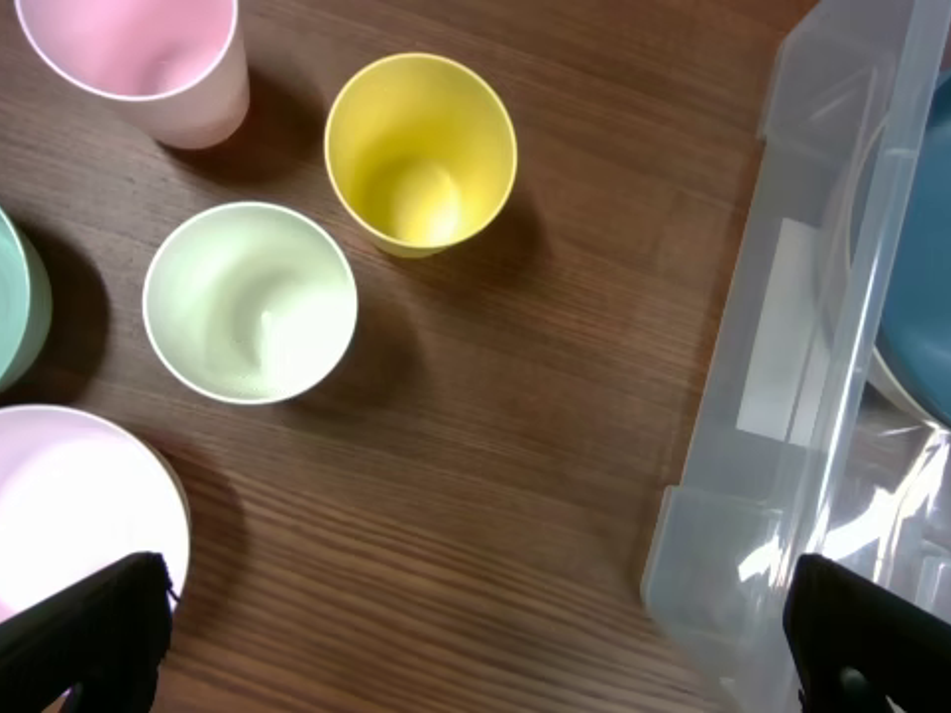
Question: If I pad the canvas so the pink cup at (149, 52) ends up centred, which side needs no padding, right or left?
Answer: right

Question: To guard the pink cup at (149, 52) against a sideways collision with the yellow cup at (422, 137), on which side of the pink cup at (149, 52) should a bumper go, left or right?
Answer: right

